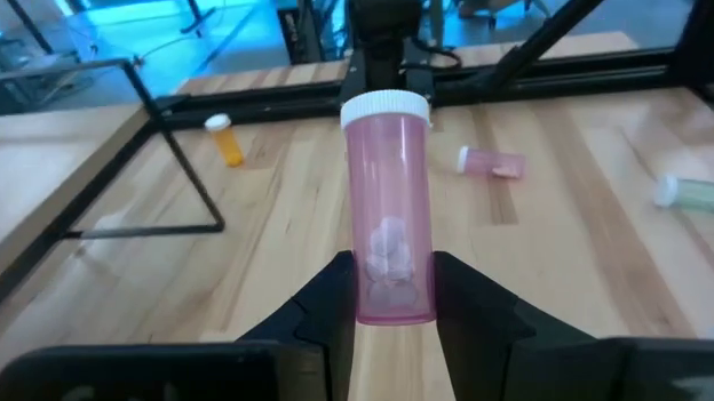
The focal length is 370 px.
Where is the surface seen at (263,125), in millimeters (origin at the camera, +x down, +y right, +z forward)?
(-108, -134, 535)

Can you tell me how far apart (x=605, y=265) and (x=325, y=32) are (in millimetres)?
1983

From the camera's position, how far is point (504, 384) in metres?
0.06

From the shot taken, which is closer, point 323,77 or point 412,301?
point 412,301

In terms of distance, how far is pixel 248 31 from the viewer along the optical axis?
343.9 cm

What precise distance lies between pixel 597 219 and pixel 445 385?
20.0 centimetres

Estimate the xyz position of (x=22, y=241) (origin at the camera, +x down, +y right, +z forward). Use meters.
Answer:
(0.022, -0.177, 0.194)

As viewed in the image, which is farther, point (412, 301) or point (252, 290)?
point (252, 290)

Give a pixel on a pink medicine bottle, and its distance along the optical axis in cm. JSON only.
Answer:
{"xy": [387, 202], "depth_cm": 10.0}

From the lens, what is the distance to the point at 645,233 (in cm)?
30.1

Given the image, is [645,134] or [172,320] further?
[645,134]

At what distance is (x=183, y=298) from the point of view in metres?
0.33

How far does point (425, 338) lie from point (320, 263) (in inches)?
4.48

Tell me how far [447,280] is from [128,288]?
35.7 cm

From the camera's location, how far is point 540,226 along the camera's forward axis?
0.32m

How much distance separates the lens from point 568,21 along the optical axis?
414mm

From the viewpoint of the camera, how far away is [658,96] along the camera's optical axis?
0.44 m

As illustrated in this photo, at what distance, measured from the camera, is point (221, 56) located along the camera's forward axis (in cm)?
307.5
